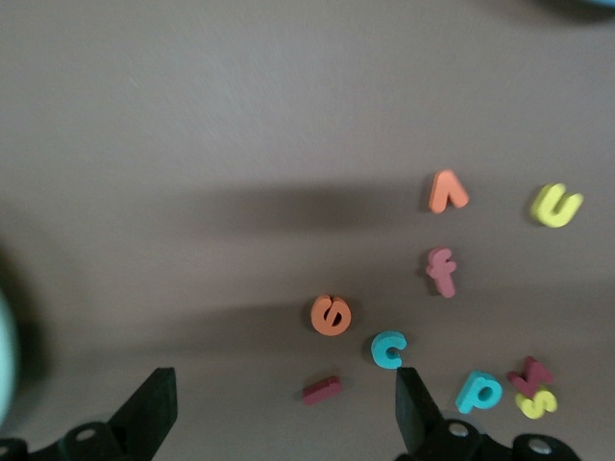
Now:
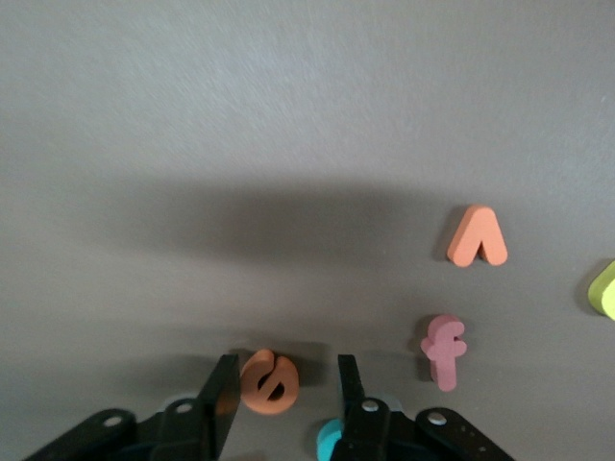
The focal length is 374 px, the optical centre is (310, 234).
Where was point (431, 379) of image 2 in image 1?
[437, 292]
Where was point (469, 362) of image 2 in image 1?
[460, 275]
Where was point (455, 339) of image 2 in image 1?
[446, 261]
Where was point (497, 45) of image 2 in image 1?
[430, 67]
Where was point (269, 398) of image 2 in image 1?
[332, 324]
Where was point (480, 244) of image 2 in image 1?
[448, 195]
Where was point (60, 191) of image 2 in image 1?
[178, 219]
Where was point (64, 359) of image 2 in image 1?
[198, 325]
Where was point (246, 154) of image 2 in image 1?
[287, 170]
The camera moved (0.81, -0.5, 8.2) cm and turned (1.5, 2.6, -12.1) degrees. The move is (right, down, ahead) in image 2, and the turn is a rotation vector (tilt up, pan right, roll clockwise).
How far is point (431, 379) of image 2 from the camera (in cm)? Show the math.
Same point in image 1: (437, 292)
Lens distortion: small
With the camera's turn undone = (437, 292) rotated by (-1.5, -2.6, 12.1) degrees = (403, 325)
Shift in y = 325 − 379 = -54 px
Pixels from centre = 325 − 234 = 91 px
Depth = (focal length × move down − pixels from centre × move ahead) / shift = (374 × (-0.5) − 91 × 8.2) / (-54) = (-187 − 746.2) / (-54) = -933.2 / (-54) = 17.3 cm
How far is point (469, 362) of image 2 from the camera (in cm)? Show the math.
Same point in image 1: (460, 275)
Lens distortion: small
With the camera's turn undone = (460, 275) rotated by (-1.5, -2.6, 12.1) degrees = (429, 313)
Shift in y = 313 − 362 = -49 px
Pixels from centre = 313 − 234 = 79 px
Depth = (focal length × move down − pixels from centre × move ahead) / shift = (374 × (-0.5) − 79 × 8.2) / (-49) = (-187 − 647.8) / (-49) = -834.8 / (-49) = 17.0 cm
